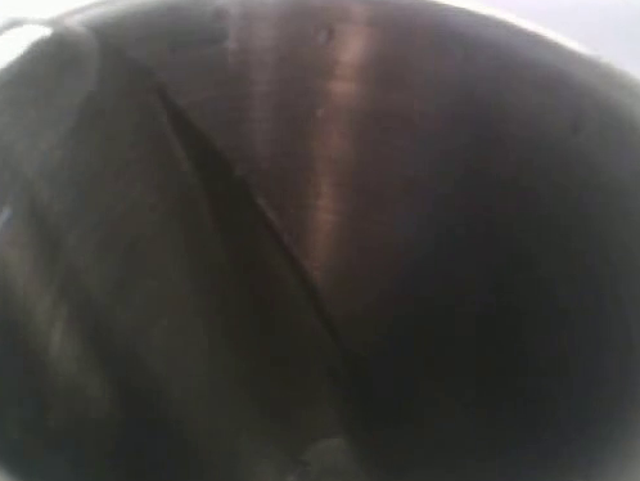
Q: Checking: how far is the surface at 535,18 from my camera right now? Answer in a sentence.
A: From the lens, the surface at 535,18 is about 58.6 centimetres away.
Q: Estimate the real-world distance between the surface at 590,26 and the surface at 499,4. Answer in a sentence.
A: The segment joining the surface at 590,26 and the surface at 499,4 has a length of 8.5 centimetres.
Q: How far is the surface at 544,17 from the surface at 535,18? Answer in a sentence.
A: The actual distance between the surface at 544,17 and the surface at 535,18 is close to 0.8 centimetres.
